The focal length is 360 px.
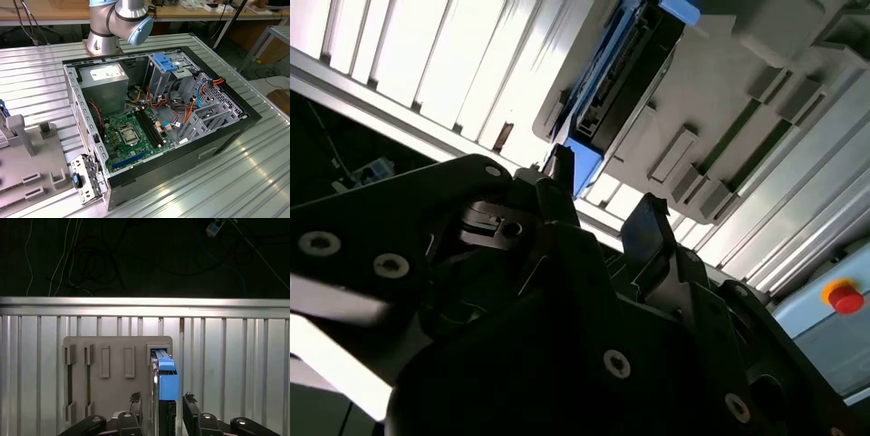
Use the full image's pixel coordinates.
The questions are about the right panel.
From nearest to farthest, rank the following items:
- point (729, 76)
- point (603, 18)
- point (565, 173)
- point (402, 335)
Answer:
point (402, 335)
point (565, 173)
point (603, 18)
point (729, 76)

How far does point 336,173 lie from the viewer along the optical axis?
1.234 meters

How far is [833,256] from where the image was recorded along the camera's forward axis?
394mm

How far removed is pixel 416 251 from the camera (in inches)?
2.77

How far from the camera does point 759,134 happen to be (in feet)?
1.057

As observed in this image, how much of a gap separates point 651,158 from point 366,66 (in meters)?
0.261

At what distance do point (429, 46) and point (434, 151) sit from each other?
0.301 ft

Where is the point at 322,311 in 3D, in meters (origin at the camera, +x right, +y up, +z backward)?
(-0.044, -0.016, -0.061)

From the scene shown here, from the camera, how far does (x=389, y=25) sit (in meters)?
0.287

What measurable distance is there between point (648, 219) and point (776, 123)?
249 mm

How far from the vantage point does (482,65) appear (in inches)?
11.94

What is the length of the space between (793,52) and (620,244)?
25.9 centimetres

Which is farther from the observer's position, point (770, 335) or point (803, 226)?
point (803, 226)

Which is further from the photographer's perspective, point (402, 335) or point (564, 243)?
point (564, 243)

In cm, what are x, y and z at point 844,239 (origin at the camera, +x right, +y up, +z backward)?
(29.2, -2.5, -39.0)

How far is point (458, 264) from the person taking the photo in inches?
3.82

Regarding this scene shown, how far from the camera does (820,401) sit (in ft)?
0.281
